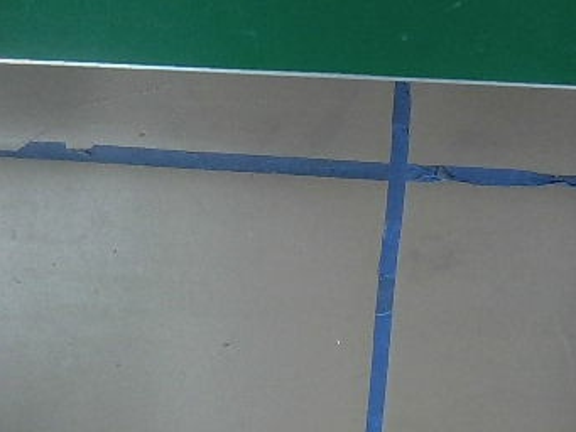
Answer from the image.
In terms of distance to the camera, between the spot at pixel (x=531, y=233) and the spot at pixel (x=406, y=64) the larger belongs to the spot at pixel (x=531, y=233).
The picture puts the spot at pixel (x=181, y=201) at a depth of 45.8 cm.
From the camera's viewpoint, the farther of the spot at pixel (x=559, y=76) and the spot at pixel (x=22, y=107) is the spot at pixel (x=22, y=107).
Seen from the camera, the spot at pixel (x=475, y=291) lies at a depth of 46.2 cm.
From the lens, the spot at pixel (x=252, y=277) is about 46.3 cm away.
